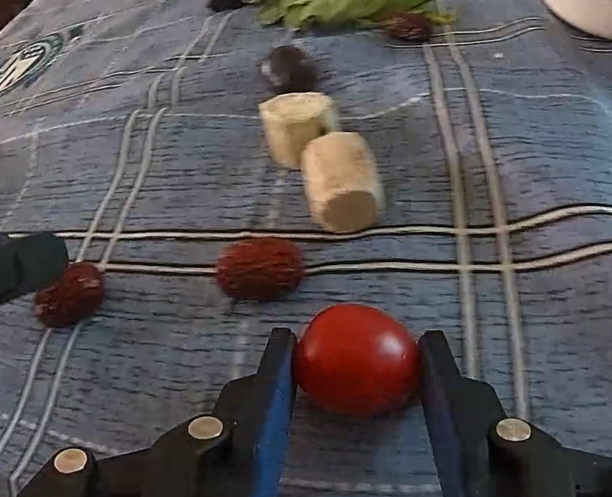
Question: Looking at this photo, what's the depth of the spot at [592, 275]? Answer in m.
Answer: 0.127 m

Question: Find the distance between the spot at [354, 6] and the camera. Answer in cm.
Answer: 24.8 cm

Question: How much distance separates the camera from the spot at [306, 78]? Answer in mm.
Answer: 210 mm

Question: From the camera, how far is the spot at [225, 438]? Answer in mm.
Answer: 77 mm

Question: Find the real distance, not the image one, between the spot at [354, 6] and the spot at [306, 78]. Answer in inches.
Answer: 3.1 in

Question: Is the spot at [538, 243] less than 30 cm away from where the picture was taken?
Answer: Yes

